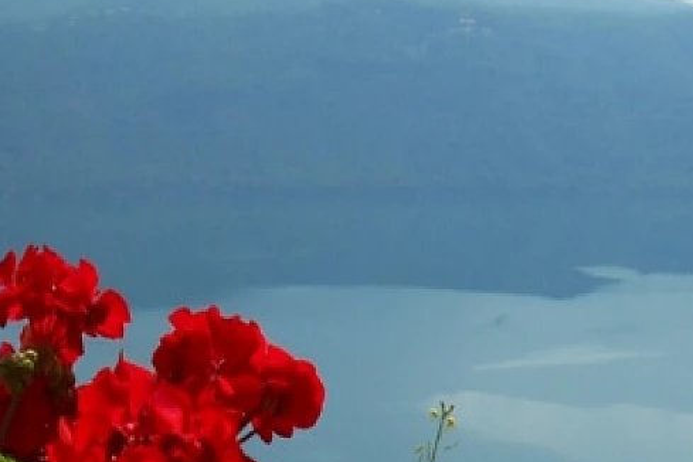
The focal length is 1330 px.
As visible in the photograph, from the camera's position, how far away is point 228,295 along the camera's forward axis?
4508 cm

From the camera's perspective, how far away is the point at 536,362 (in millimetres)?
36440

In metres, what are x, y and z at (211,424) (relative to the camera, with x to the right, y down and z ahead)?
(-0.06, 0.09, 0.64)

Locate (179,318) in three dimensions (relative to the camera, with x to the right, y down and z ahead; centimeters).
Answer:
(-10, 6, 85)

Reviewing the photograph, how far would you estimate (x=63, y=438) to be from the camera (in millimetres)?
656

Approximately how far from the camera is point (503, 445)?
2786 cm

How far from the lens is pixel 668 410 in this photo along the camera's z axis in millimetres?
31668

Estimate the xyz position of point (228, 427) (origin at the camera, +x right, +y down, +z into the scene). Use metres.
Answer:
(-0.06, 0.09, 0.64)

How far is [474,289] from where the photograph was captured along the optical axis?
49.0 metres

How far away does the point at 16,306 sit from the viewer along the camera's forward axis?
0.91 metres

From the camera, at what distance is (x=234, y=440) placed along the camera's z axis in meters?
0.65

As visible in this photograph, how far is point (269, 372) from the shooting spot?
0.82 m

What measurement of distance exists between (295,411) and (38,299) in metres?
0.20
